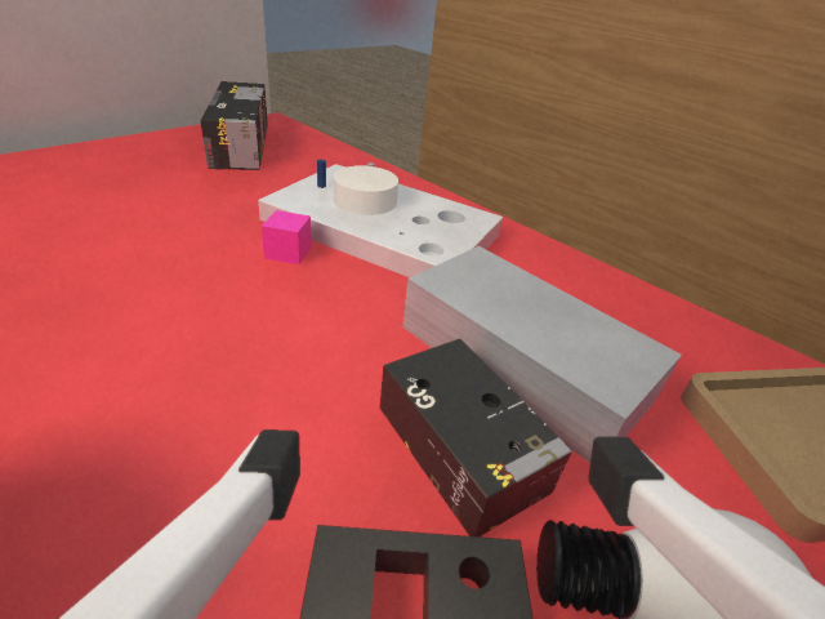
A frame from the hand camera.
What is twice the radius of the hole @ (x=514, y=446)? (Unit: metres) 0.005m
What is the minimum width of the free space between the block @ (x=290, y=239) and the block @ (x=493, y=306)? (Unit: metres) 0.093m
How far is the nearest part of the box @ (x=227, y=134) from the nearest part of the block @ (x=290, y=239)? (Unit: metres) 0.134m
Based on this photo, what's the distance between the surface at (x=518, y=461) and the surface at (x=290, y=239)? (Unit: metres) 0.211m
